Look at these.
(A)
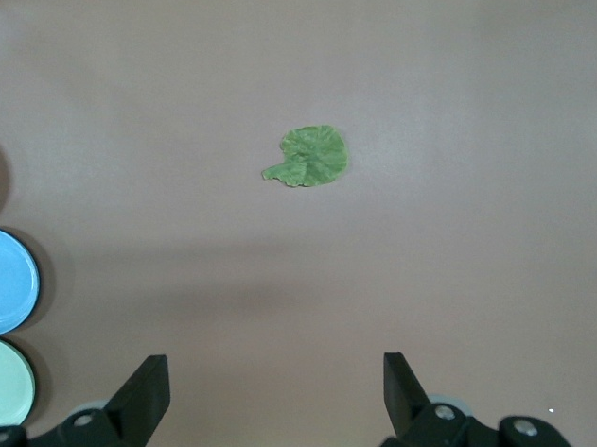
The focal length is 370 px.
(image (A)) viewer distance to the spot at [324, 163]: 63.3 centimeters
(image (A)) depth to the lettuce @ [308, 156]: 63.3 centimeters
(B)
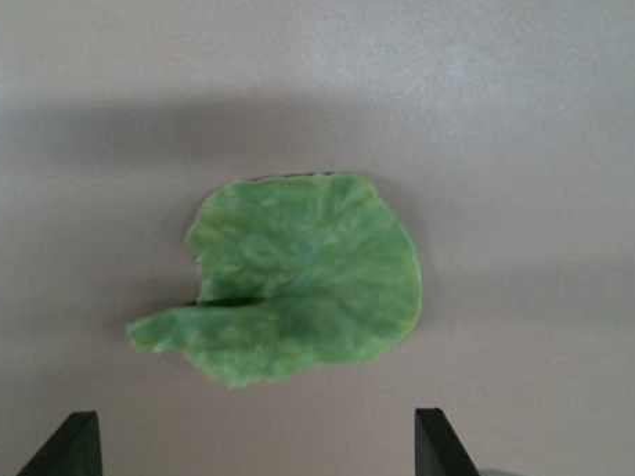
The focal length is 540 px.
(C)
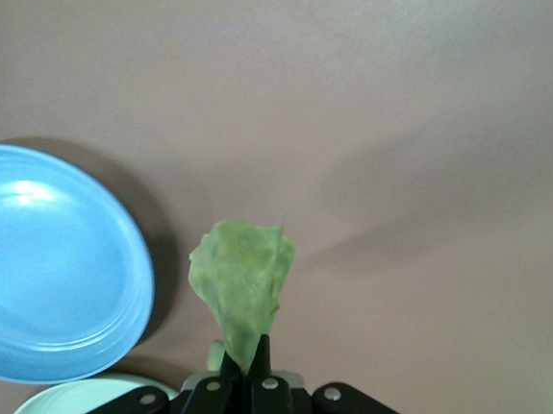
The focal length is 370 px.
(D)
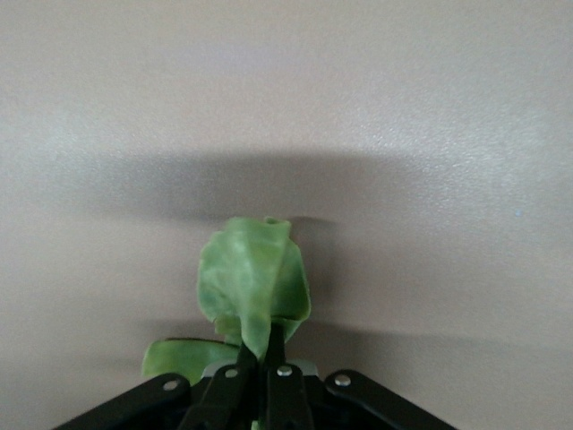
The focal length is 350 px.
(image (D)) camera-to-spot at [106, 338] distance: 17.9 centimeters
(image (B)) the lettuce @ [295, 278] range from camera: 27.0 centimeters
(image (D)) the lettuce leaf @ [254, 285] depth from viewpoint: 13.8 centimeters
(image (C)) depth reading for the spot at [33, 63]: 25.3 centimeters
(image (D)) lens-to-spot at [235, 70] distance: 15.0 centimeters
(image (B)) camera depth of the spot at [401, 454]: 29.8 centimeters
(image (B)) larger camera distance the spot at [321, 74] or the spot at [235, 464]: the spot at [235, 464]
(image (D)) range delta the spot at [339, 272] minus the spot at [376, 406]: 5.4 centimeters
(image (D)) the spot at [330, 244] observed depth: 15.1 centimeters
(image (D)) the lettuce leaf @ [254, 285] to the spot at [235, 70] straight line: 9.2 centimeters
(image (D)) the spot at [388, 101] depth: 14.0 centimeters
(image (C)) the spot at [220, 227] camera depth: 15.1 centimeters
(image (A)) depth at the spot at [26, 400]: 67.2 centimeters
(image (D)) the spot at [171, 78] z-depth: 15.6 centimeters
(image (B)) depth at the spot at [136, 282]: 27.5 centimeters
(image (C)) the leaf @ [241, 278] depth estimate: 14.3 centimeters
